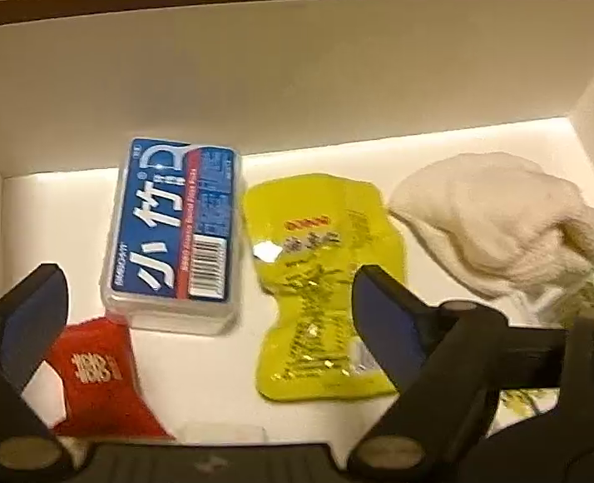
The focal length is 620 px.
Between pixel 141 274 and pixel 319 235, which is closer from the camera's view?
pixel 141 274

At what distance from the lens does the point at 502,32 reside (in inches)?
10.85

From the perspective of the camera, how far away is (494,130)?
351 millimetres

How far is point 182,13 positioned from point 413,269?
166 mm

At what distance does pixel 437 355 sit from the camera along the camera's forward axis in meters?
0.091

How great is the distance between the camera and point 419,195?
0.303 meters

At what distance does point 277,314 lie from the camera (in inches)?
11.13

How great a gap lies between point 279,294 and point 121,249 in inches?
2.89

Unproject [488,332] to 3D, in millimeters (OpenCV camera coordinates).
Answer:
(31, 16, 98)

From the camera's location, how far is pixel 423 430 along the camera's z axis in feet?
0.237

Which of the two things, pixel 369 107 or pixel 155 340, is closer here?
pixel 155 340

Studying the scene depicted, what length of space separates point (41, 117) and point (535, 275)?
0.234 metres

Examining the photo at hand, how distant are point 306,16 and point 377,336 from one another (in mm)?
153

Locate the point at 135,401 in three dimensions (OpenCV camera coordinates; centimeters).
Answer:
(-6.1, 6.5, 23.4)

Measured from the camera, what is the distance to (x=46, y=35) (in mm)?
210

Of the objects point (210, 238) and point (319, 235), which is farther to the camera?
point (319, 235)

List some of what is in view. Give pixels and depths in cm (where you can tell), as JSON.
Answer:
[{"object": "blue-labelled clear plastic floss-pick case", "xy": [175, 234]}, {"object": "small red sachet", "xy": [99, 375], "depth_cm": 23.0}, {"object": "yellow foil pouch", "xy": [324, 276], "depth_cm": 27.5}]

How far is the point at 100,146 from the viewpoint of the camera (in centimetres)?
28.1
